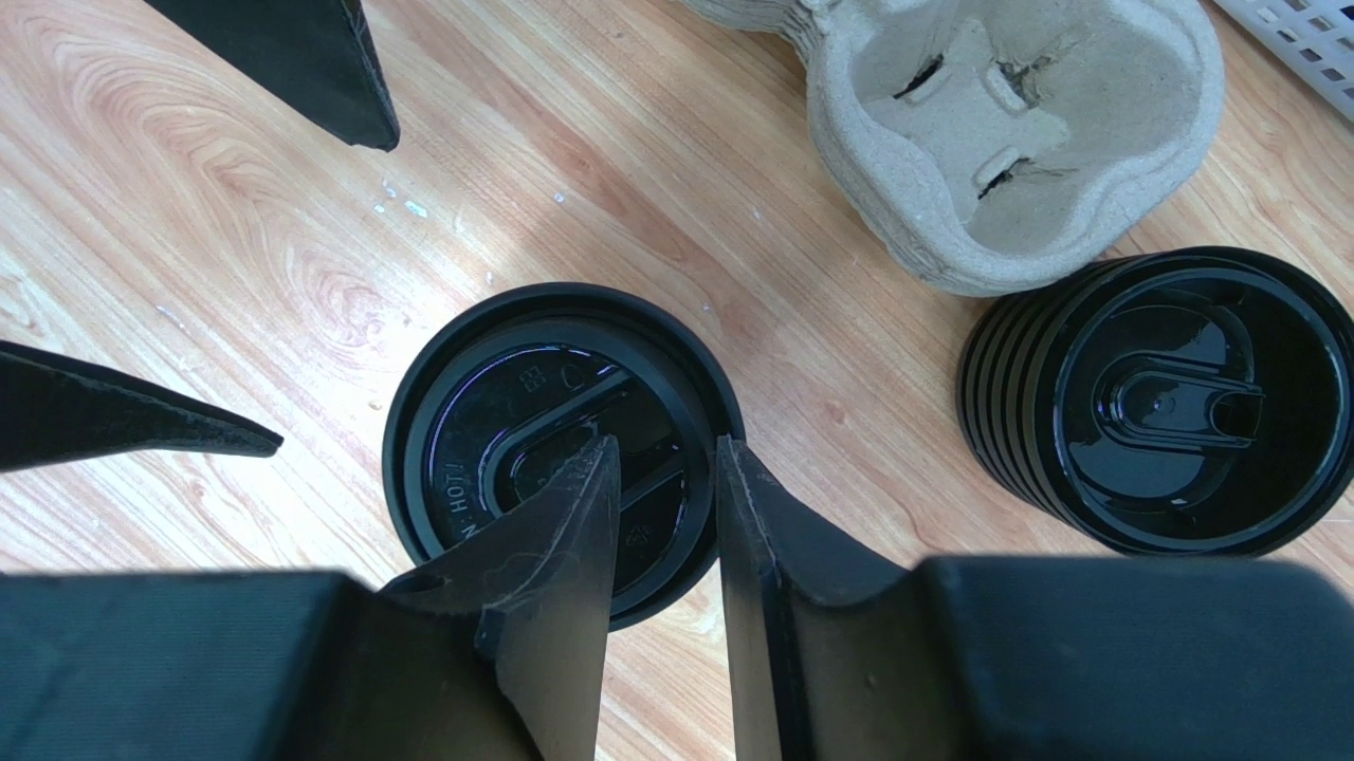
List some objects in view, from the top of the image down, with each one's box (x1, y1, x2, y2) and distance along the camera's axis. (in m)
- black plastic cup lid: [1029, 247, 1354, 554], 0.202 m
- black plastic cup lid: [383, 283, 744, 630], 0.155 m

